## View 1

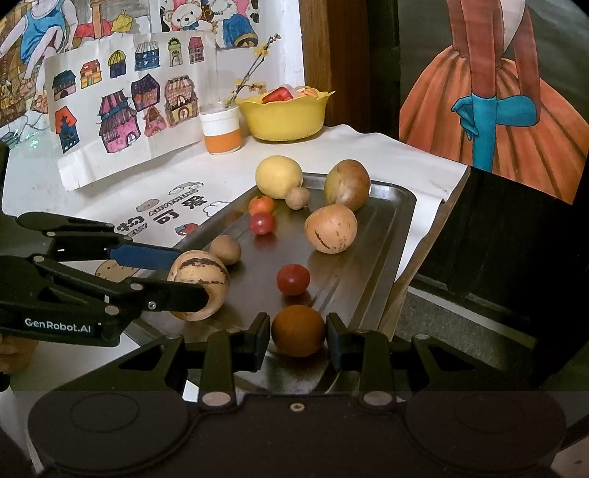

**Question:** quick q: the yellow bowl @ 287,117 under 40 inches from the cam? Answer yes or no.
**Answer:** yes

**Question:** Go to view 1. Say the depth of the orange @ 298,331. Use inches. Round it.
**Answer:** 5 inches

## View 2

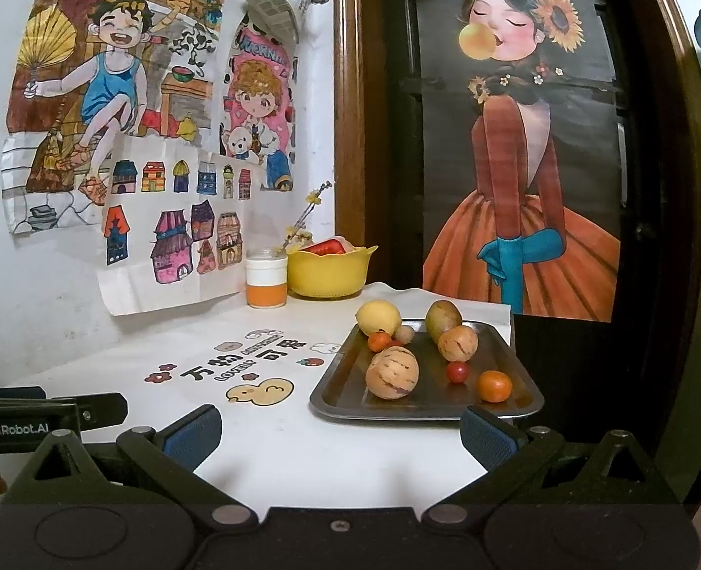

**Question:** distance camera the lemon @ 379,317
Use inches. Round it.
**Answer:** 19 inches

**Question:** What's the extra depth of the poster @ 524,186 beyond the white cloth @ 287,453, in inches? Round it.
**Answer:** 27 inches

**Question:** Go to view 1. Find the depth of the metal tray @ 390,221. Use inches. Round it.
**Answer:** 11 inches

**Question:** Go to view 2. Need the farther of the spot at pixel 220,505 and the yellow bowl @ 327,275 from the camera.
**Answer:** the yellow bowl @ 327,275

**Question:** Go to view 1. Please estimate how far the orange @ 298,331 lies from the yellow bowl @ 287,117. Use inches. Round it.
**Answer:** 19 inches

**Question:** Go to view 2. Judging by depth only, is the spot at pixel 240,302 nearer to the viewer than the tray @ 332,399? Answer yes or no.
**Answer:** no

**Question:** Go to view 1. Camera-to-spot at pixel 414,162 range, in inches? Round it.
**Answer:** 17 inches

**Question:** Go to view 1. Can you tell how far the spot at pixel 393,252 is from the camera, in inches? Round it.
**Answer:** 8 inches

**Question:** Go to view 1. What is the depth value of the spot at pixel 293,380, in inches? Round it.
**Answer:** 6 inches

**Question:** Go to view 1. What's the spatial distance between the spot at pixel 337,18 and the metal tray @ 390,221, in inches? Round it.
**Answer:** 23 inches

